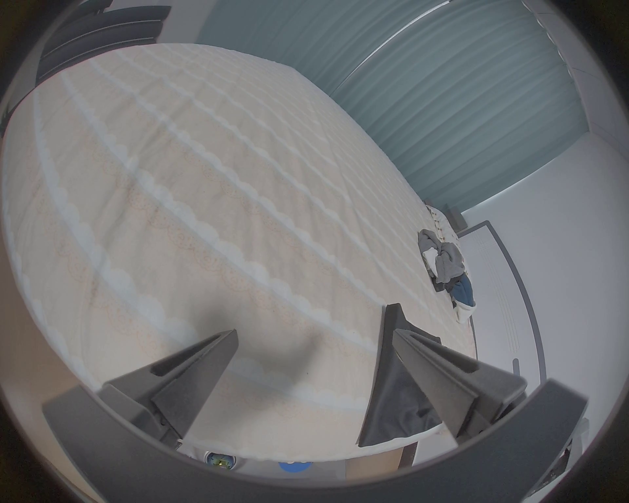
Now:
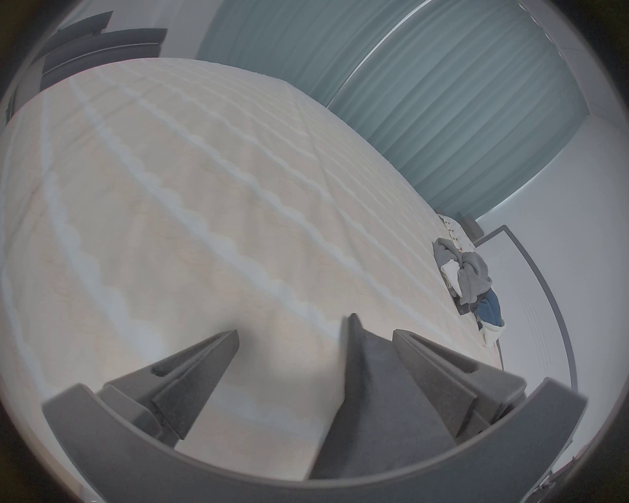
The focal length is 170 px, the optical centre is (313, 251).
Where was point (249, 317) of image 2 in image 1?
[324, 274]
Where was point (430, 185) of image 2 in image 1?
[422, 177]
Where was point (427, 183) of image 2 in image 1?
[419, 174]
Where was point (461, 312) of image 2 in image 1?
[437, 290]
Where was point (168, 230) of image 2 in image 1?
[275, 226]
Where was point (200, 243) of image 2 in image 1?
[294, 234]
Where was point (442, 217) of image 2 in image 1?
[430, 208]
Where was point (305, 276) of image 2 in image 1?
[343, 254]
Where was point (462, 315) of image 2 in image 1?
[437, 292]
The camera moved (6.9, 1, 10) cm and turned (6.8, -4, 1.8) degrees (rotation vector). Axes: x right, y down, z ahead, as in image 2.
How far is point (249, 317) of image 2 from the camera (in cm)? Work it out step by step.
Match in image 1: (324, 274)
Lens distortion: small
Without the rotation = (324, 274) rotated by (-6.8, 4, -1.8) degrees = (337, 295)
Parallax in x = 337 - 249 = 88 px
Pixels from centre = 337 - 313 = 24 px
Depth = (focal length * move right - pixels from centre * move ahead) / parallax = (170 * 6.9 - 24 * 10) / 88 = (1173 - 240) / 88 = 933 / 88 = 10.6 cm
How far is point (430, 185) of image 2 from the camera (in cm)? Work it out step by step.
Match in image 1: (422, 177)
Lens distortion: too large to triangulate
Depth by eye ≈ 124.8 cm
